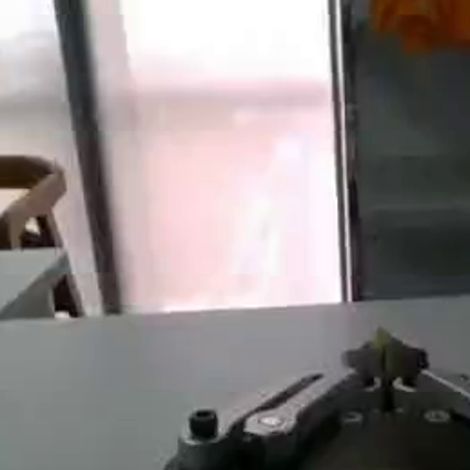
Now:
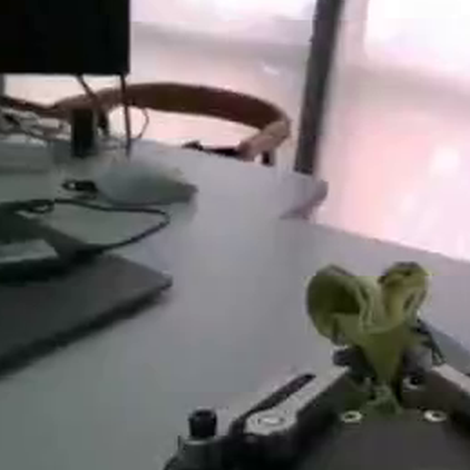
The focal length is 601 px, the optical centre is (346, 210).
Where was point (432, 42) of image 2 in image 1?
[195, 52]
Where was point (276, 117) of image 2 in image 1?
[45, 171]
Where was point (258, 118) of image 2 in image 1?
[22, 178]
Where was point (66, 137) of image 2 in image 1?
out of view
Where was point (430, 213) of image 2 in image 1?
[246, 227]
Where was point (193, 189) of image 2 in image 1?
out of view
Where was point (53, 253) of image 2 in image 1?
out of view
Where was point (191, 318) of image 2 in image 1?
out of view
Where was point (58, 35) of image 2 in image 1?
out of view
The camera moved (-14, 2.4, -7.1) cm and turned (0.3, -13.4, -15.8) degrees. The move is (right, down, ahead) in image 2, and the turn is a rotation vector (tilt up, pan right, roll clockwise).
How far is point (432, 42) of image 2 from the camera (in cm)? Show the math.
Match in image 1: (195, 52)
Lens distortion: small
With the camera's turn undone = (195, 52) rotated by (-0.3, 13.4, 15.8) degrees = (384, 43)
Disparity in x = 384 − 432 = -48 px
Pixels from centre = 384 − 346 = 38 px
Depth = (focal length × move right − pixels from centre × move ahead) / disparity = (601 × (-14) − 38 × (-7.1)) / (-48) = (-8414 − (-269.8)) / (-48) = -8144.2 / (-48) = 169.7 cm
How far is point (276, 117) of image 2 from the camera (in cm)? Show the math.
Match in image 1: (45, 171)
Lens distortion: small
With the camera's turn undone = (45, 171) rotated by (-0.3, 13.4, 15.8) degrees = (223, 121)
Disparity in x = 223 − 276 = -53 px
Pixels from centre = 223 − 346 = -123 px
Depth = (focal length × move right − pixels from centre × move ahead) / disparity = (601 × (-14) − (-123) × (-7.1)) / (-53) = (-8414 − 873.3) / (-53) = -9287.3 / (-53) = 175.2 cm
